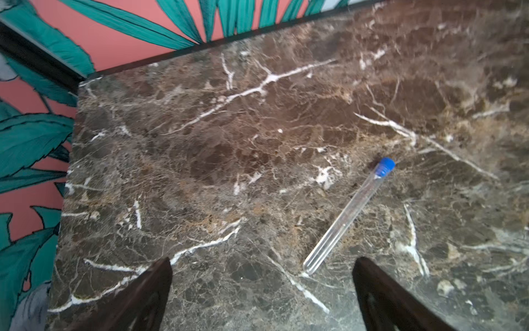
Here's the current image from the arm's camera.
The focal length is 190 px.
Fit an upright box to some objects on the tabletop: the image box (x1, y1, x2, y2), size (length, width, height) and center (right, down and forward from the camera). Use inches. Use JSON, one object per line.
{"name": "clear tube with blue cap", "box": [303, 158, 395, 275], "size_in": [6.2, 0.8, 0.6], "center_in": [3.9, 2.2, 8.8]}

